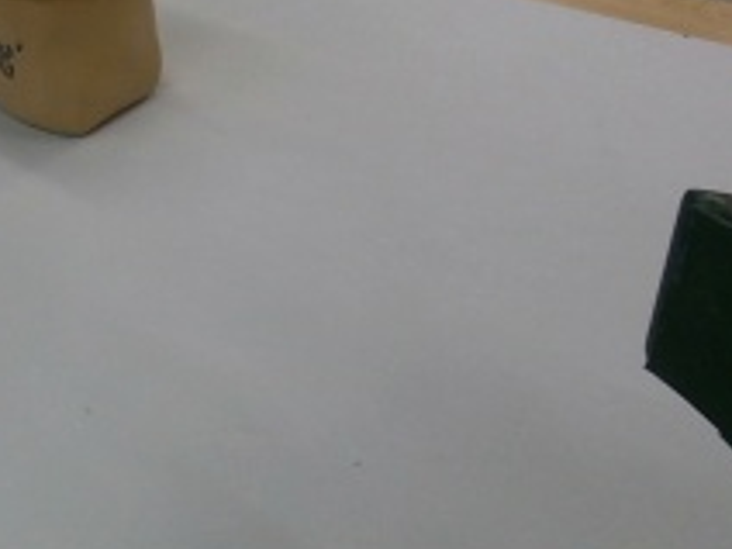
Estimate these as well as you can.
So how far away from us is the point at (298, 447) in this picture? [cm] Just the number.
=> 18.9
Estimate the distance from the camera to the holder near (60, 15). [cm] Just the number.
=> 24.3
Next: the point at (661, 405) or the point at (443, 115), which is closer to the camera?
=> point at (661, 405)
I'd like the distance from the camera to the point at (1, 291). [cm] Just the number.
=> 21.7
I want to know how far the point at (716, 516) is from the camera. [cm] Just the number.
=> 18.7
